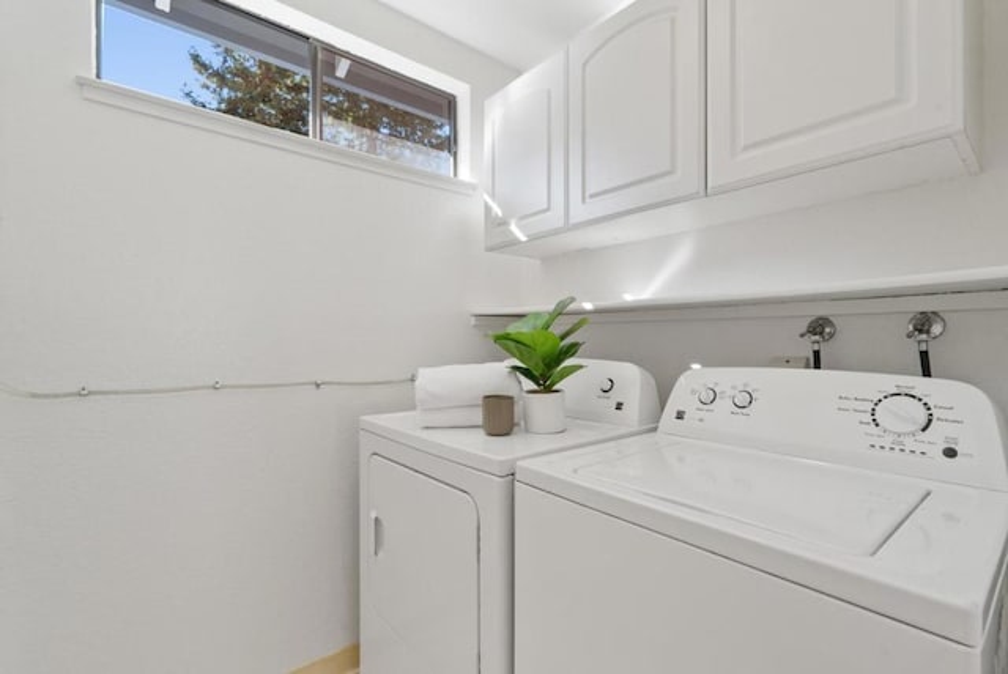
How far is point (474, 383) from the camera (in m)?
1.42
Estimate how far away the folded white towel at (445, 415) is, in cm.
141.5
